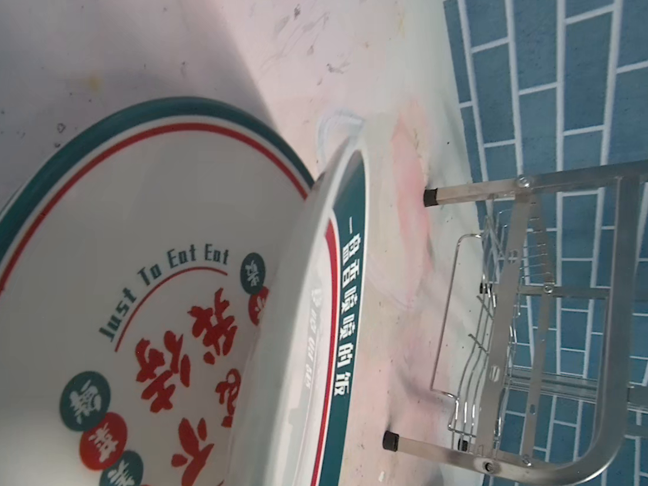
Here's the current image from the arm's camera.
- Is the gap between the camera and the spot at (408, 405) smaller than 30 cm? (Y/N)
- N
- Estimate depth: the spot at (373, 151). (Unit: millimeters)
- 332 mm
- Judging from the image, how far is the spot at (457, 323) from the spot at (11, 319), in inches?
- 22.2 in
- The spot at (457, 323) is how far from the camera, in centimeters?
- 57.9 cm
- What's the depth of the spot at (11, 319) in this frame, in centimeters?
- 8.0 cm
